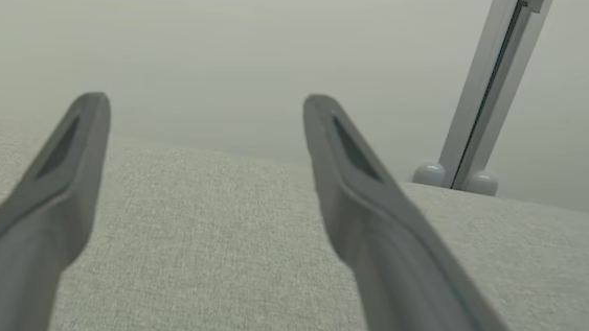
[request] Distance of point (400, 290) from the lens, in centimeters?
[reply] Approximately 7 centimeters.
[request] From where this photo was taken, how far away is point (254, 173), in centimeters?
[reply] Depth: 42 centimeters.
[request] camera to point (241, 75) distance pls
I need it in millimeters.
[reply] Somewhere near 706 millimeters.
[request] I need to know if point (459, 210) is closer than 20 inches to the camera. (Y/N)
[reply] Y
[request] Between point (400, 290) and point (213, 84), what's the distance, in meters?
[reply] Roughly 0.67 meters.
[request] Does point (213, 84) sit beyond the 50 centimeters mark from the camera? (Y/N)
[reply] Y
